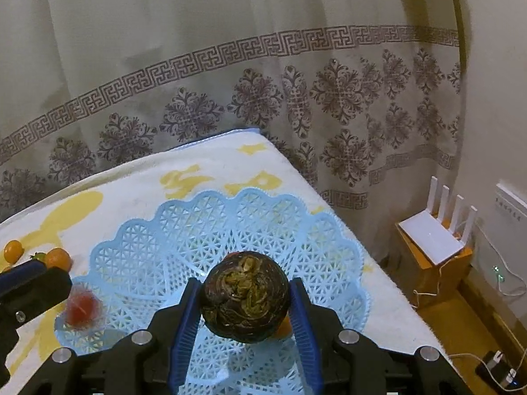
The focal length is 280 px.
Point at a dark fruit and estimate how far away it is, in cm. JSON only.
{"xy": [244, 294], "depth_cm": 10.5}
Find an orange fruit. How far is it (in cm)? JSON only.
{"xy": [58, 258], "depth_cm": 29.8}
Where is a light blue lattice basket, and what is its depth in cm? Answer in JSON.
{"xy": [239, 392], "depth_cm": 14.4}
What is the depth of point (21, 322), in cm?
8.7
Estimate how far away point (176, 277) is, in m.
0.24
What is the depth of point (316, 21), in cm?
42.4
